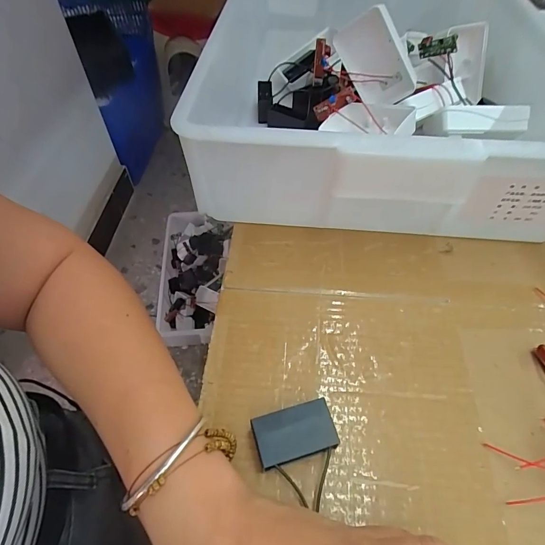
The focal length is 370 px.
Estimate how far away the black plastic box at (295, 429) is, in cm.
22.3
